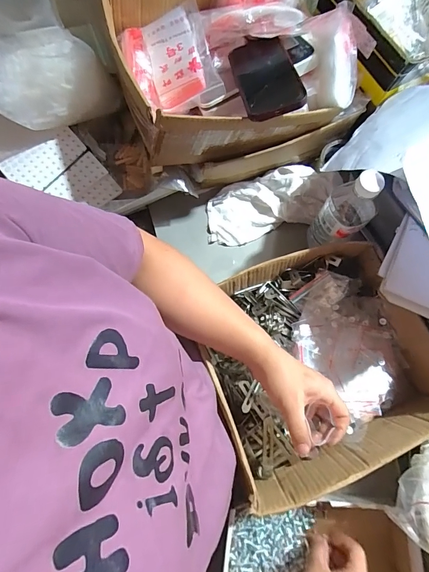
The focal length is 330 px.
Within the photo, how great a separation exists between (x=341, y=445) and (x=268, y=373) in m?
0.179

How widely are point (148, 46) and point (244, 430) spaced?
0.588 meters

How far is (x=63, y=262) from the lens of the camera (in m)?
0.246

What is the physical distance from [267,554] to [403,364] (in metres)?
0.320

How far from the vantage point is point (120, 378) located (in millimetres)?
262

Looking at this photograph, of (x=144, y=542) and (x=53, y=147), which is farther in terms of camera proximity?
(x=53, y=147)

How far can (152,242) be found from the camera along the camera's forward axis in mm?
405

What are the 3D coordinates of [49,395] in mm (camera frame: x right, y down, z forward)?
(-100, 65, 225)

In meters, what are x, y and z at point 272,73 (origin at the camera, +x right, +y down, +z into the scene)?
(0.095, -0.344, 0.495)

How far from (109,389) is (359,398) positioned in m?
0.383

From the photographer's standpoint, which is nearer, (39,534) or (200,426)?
(39,534)

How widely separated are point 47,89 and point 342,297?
0.528 meters

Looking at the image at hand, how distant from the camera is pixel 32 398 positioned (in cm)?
21.7

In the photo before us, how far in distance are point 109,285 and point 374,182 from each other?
1.073 ft

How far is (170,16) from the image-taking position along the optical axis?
459 millimetres

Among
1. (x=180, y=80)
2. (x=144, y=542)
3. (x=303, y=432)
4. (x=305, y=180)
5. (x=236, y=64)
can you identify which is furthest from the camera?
(x=305, y=180)

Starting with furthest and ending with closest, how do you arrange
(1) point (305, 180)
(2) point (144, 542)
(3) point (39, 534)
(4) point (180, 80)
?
(1) point (305, 180) → (4) point (180, 80) → (2) point (144, 542) → (3) point (39, 534)

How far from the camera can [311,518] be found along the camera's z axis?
1.650ft

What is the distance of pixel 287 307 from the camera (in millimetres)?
525

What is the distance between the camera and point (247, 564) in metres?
0.493

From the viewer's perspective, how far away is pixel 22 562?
0.189 metres

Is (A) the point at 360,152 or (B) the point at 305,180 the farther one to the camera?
(B) the point at 305,180

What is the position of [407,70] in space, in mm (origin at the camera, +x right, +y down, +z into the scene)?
(293, -327, 447)
